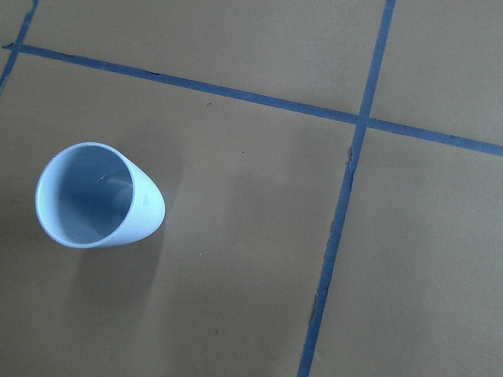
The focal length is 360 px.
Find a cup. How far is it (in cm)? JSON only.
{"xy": [97, 200], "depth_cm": 34.8}
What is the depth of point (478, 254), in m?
0.337
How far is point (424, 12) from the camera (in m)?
0.385
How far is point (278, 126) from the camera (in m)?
0.376
